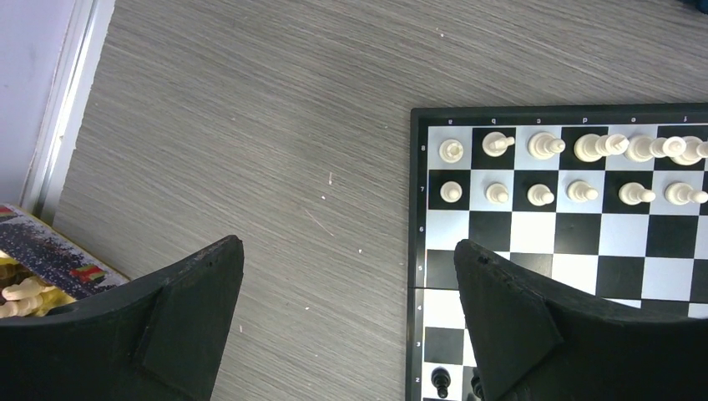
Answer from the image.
Query: Find the depth of the spot at pixel column 290, row 73.
Result: It's 30.3 centimetres away.
Query: Which sits further from the lens, the spot at pixel column 199, row 349 or the spot at pixel column 294, row 59?
Result: The spot at pixel column 294, row 59 is deeper.
Query: Report the depth value at the spot at pixel column 381, row 34.
Result: Around 28.8 centimetres.
